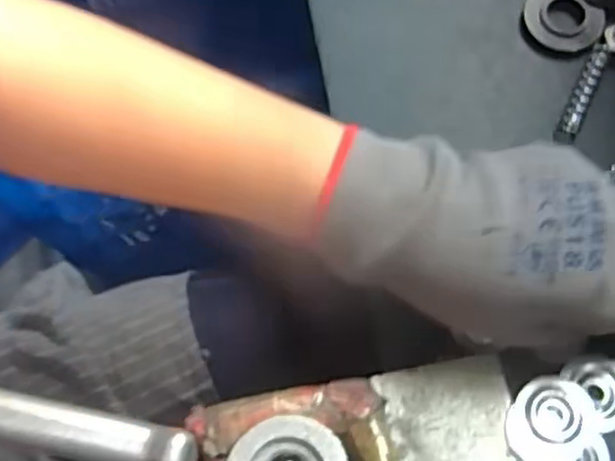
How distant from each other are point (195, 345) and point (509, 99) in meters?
0.236

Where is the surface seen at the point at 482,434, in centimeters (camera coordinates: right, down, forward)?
(7.6, 8.9, 29.2)

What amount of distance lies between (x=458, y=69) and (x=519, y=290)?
0.156 m

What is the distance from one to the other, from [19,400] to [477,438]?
0.186m

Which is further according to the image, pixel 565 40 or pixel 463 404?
pixel 565 40

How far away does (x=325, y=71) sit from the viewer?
37.0 centimetres

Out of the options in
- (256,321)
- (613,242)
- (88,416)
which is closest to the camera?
(613,242)

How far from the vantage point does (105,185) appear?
12.37 inches

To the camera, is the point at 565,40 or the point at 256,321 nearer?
the point at 565,40

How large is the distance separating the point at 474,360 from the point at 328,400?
7.3 centimetres

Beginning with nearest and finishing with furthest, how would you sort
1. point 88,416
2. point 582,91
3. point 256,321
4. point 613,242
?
1. point 613,242
2. point 88,416
3. point 582,91
4. point 256,321

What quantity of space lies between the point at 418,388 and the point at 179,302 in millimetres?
206

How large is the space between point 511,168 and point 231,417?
149 mm

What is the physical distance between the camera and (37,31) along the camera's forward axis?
0.293m

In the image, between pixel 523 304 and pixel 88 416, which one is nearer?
pixel 523 304

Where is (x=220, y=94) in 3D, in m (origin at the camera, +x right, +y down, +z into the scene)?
(-0.034, -0.055, 0.288)

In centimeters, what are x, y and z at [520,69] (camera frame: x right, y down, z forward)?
(11.3, -8.6, 36.0)

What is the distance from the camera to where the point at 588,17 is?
363 mm

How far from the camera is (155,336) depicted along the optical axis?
1.465ft

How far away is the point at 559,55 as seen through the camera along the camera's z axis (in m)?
0.362

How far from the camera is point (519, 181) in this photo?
25.9 centimetres

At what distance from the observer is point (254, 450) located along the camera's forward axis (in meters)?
0.270

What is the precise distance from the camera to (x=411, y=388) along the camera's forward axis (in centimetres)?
30.2
